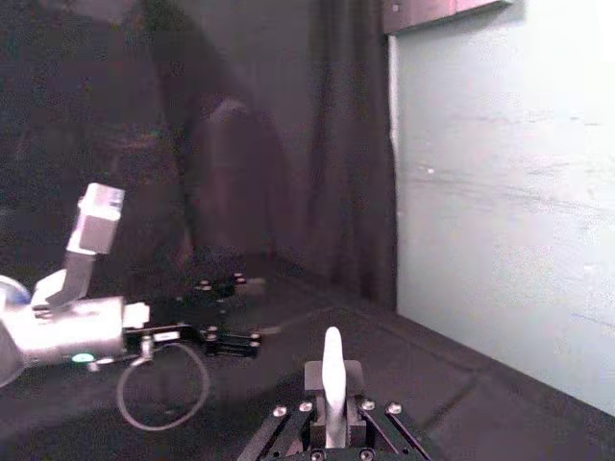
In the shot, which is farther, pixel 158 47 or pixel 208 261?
pixel 208 261

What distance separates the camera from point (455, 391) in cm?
43.0

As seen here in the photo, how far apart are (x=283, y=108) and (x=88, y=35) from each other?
0.389 m

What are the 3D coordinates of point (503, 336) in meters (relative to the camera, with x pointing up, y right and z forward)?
(-0.224, 0.415, 0.797)

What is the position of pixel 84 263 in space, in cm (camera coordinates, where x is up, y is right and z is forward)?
(-2.7, -18.2, 30.7)

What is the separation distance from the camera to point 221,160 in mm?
838

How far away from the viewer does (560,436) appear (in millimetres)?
363

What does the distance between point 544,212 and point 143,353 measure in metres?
0.684

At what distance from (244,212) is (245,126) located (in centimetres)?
19.8

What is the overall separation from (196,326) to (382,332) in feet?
0.938

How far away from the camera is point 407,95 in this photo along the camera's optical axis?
0.859 metres

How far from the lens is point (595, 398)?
679mm

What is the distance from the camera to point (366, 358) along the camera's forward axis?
50.0cm

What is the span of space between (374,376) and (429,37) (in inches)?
27.01

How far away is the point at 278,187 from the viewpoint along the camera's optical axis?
0.901 metres

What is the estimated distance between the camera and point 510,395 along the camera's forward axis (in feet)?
1.370

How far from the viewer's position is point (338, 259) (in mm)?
978

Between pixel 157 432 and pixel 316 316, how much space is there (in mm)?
287

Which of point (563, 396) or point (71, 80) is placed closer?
point (563, 396)

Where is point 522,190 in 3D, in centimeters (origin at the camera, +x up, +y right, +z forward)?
(7.6, 40.2, 70.2)

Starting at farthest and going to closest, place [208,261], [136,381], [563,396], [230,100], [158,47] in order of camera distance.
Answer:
[208,261]
[230,100]
[158,47]
[136,381]
[563,396]

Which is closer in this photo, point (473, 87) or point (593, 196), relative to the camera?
point (593, 196)

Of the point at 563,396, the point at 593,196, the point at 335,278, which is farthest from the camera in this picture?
the point at 335,278
